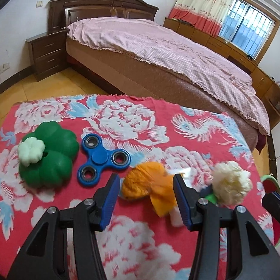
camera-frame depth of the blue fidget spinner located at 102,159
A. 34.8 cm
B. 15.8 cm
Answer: B
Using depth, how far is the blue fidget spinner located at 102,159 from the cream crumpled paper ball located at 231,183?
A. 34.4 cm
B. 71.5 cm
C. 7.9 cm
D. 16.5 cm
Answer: D
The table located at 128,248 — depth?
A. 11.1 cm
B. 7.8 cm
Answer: A
